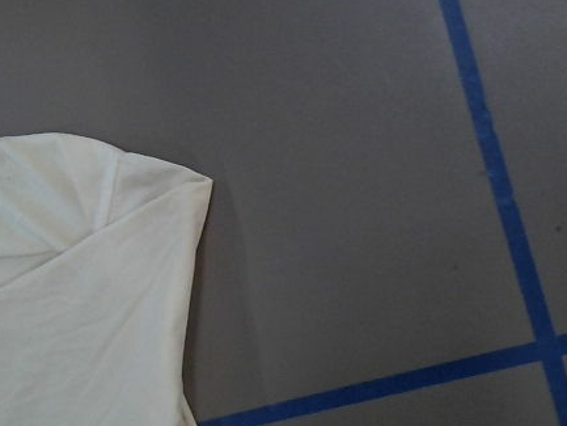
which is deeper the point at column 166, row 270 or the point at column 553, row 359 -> The point at column 166, row 270 is deeper.
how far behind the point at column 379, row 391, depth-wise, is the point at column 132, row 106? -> Roughly 0.068 m farther from the camera.
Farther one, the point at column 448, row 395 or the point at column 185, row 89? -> That's the point at column 185, row 89.
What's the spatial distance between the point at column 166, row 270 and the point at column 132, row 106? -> roughly 0.109 m
